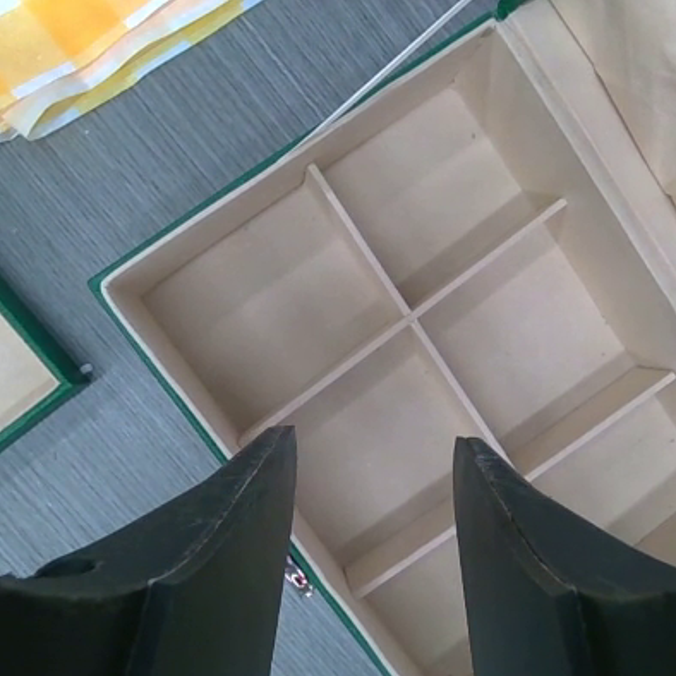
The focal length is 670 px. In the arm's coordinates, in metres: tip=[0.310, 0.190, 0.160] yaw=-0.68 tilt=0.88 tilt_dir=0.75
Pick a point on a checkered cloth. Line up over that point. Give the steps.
Checkered cloth: pixel (28, 43)
Where the gripper would land: (322, 411)
Gap right in the image ≈ -0.115 m
Gap up in the image ≈ 0.142 m
Image right, in the arm's axes = (cos(yaw), sin(yaw)) = (cos(-0.68), sin(-0.68)) = (0.778, -0.629)
Image up, in the arm's axes = (-sin(yaw), cos(yaw)) = (0.629, 0.778)
Move = gap right × image right + gap up × image up = -0.115 × (0.778, -0.629) + 0.142 × (0.629, 0.778) = (0.000, 0.183) m
Target = tip + move = (0.310, 0.190) + (0.000, 0.183) = (0.310, 0.373) m
Distance to move = √(0.000² + 0.183²) = 0.183 m
Lined up already (within 0.02 m)? 0.183 ≥ 0.02, so no
